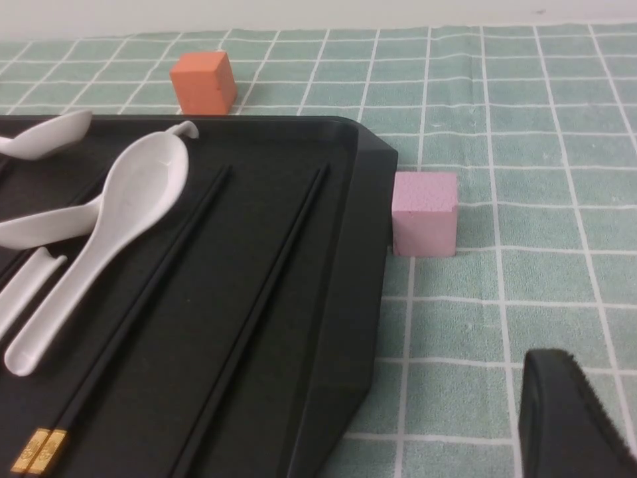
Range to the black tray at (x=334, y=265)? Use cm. 30.8 cm
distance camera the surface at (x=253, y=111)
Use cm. 50.6 cm
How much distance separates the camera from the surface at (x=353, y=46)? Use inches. 22.7 in
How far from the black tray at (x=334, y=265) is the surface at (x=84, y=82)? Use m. 0.387 m
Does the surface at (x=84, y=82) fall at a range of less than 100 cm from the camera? Yep
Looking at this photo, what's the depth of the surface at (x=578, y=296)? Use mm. 300 mm
